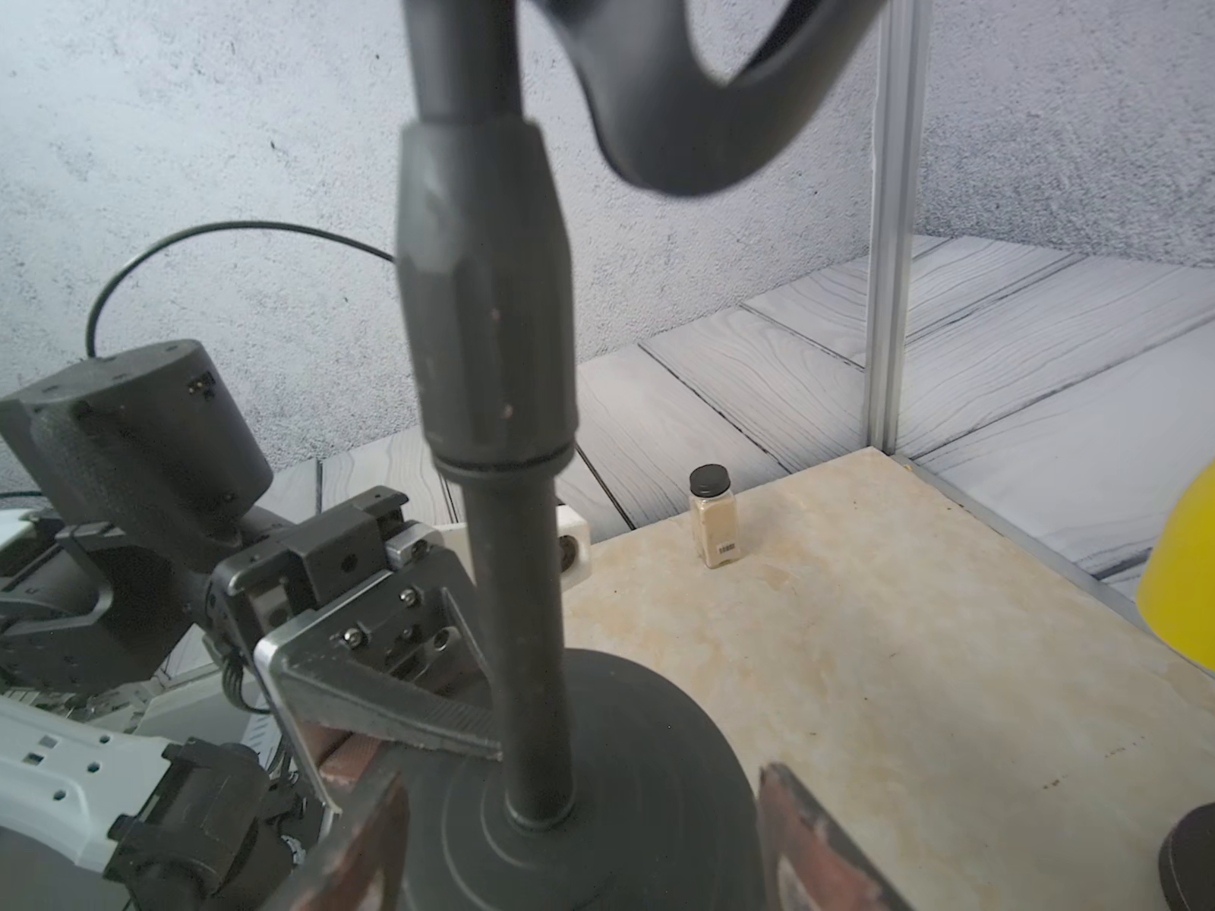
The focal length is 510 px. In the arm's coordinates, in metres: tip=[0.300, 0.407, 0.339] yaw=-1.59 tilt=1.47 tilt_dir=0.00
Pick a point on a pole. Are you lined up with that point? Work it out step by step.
Pole: at (519, 590)
Spot straight below the gripper: (627, 880)
Error right in the picture ≈ -0.005 m
Error up in the picture ≈ 0.014 m
Picture right, in the arm's axes = (cos(yaw), sin(yaw)) = (cos(-1.59), sin(-1.59)) = (-0.019, -1.000)
Picture up, in the arm's axes = (-sin(yaw), cos(yaw)) = (1.000, -0.019)
Move = error right × picture right + error up × picture up = -0.005 × (-0.019, -1.000) + 0.014 × (1.000, -0.019) = (0.014, 0.005) m
New position = tip + move = (0.300, 0.407) + (0.014, 0.005) = (0.314, 0.412) m
Length of the move = √(0.014² + 0.005²) = 0.015 m
Lined up (within 0.02 m)? 0.015 < 0.02, so yes
